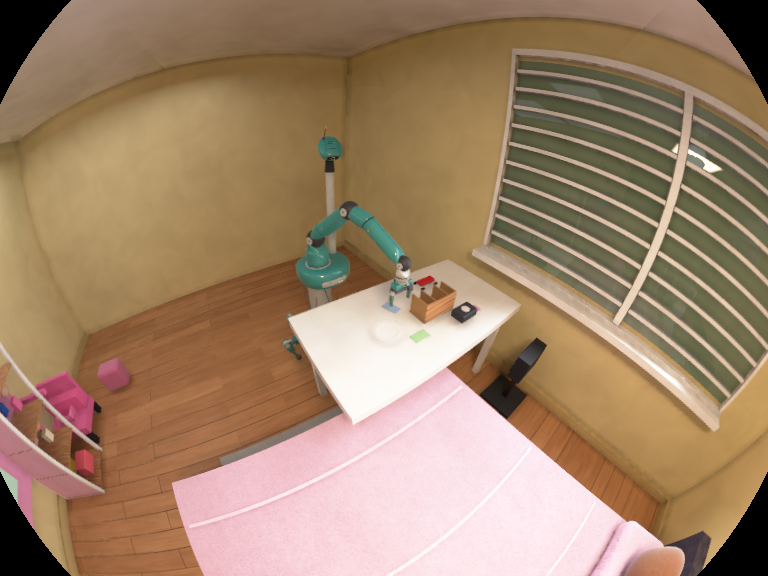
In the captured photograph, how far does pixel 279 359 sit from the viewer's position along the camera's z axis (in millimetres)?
1992

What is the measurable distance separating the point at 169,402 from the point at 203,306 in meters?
1.282

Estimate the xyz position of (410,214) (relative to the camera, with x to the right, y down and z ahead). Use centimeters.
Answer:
(25.7, -71.2, 240.8)

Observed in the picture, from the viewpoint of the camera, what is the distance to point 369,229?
1219mm

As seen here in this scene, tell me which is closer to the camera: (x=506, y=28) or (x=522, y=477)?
(x=522, y=477)

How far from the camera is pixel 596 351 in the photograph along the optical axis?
4.109 ft

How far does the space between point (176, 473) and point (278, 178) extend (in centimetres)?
306.9

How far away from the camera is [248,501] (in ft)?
2.230

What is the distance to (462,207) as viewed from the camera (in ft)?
6.171

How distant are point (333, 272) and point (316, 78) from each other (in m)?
2.477

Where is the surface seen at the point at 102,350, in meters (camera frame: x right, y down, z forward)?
(-3.289, 0.730, 1.614)

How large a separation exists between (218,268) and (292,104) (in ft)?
7.090

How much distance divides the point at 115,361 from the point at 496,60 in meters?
3.887

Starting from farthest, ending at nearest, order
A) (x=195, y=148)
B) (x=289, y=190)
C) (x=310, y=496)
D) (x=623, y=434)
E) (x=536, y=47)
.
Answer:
(x=289, y=190) → (x=195, y=148) → (x=623, y=434) → (x=536, y=47) → (x=310, y=496)

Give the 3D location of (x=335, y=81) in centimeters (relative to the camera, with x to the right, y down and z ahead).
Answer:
(-58.8, -250.2, 236.6)

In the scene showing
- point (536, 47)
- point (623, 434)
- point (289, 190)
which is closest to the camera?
point (536, 47)

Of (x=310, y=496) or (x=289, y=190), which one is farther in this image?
(x=289, y=190)

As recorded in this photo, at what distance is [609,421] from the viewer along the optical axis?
1.184 meters

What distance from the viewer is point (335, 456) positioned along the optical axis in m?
0.918

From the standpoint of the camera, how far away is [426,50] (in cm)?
147.1

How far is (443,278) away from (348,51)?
272.0 centimetres

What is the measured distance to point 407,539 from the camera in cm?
62.7

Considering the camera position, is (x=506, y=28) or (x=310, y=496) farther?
(x=506, y=28)
